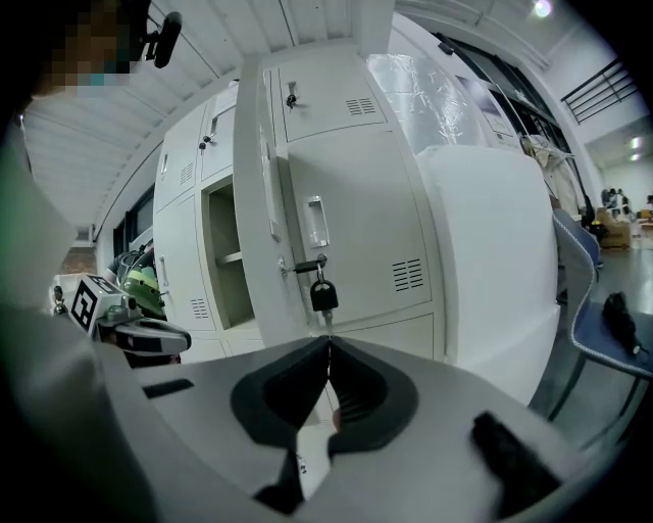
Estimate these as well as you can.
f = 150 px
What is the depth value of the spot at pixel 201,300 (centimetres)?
Roughly 38.1 centimetres from the viewpoint.
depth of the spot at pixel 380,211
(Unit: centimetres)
Estimated at 30.9 centimetres.
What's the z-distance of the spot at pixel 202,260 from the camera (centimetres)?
I'd estimate 37.4 centimetres.
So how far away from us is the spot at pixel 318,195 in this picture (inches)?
Close to 12.5 inches.
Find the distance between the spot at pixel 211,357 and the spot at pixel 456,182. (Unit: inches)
About 32.8 inches, straight-line.
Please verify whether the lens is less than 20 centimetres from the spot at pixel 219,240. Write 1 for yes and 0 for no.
0
